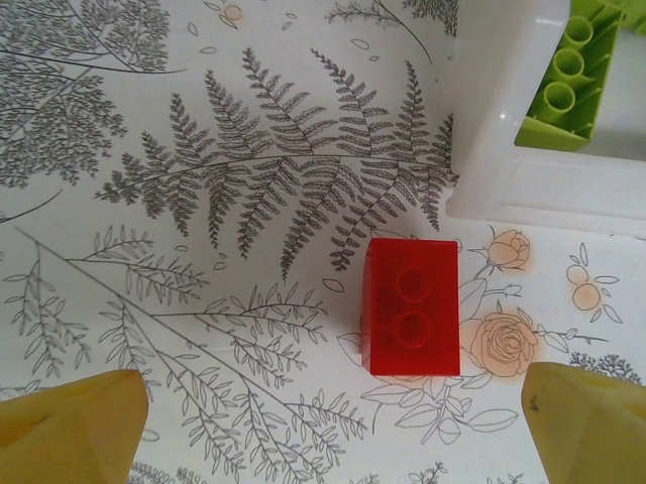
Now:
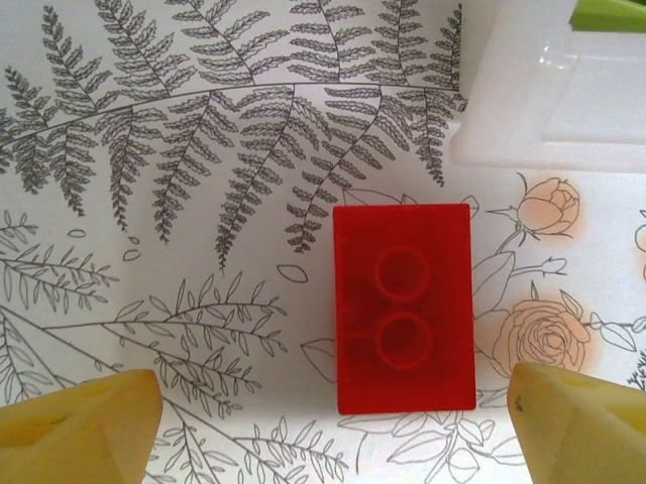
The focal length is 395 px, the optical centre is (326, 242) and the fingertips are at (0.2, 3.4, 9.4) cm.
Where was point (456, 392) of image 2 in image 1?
[447, 365]
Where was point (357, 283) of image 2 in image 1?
[384, 289]
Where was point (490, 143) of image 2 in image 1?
[471, 204]
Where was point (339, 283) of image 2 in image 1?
[373, 288]
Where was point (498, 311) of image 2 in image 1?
[474, 319]
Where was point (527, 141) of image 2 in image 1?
[494, 205]
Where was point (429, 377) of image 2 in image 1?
[429, 354]
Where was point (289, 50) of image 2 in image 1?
[337, 134]
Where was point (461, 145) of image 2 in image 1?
[453, 204]
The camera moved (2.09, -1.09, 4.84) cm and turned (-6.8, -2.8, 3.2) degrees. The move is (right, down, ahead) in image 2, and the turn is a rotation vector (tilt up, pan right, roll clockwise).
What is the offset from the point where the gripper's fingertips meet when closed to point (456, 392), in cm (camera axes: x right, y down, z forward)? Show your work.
Match in image 1: (447, 365)
Lens distortion: small
Corrected for the turn = (447, 365) rotated by (6.8, 2.8, -3.2) degrees = (470, 309)
Parallax in y = 309 - 392 = -83 px
Pixels from centre = 309 - 242 = 67 px
Depth = (focal length * move down - pixels from centre * move ahead) / parallax = (395 * (-1.09) - 67 * 4.84) / (-83) = (-430.55 - 324.28) / (-83) = -754.83 / (-83) = 9.1 cm
Right of the camera = (x - centre x) * depth / focal length = (456 - 326) * 9.1 / 395 = 3.0 cm
Down from the camera = (y - centre y) * depth / focal length = (392 - 242) * 9.1 / 395 = 3.5 cm
Offset = (right, down, depth) - fingertips = (3.0, 3.5, 9.1) - (0.2, 3.4, 9.4) = (2.8, 0.1, -0.3) cm
If I closed now, would that point be between the fingertips? maybe
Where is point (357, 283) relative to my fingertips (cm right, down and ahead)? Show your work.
Match in image 1: (384, 289)
Lens distortion: small
Corrected for the turn = (384, 289) rotated by (6.8, 2.8, -3.2) degrees = (405, 238)
Parallax in x = 405 - 357 = 48 px
Pixels from centre = 405 - 326 = 79 px
Depth = (focal length * move right - pixels from centre * move ahead) / parallax = (395 * 2.09 - 79 * 4.84) / 48 = (825.55 - 382.36) / 48 = 443.19 / 48 = 9.2 cm
Right of the camera = (x - centre x) * depth / focal length = (357 - 326) * 9.2 / 395 = 0.7 cm
Down from the camera = (y - centre y) * depth / focal length = (283 - 242) * 9.2 / 395 = 1.0 cm
Offset = (right, down, depth) - fingertips = (0.7, 1.0, 9.2) - (0.2, 3.4, 9.4) = (0.5, -2.4, -0.2) cm
If I closed now, would that point be between the fingertips? no
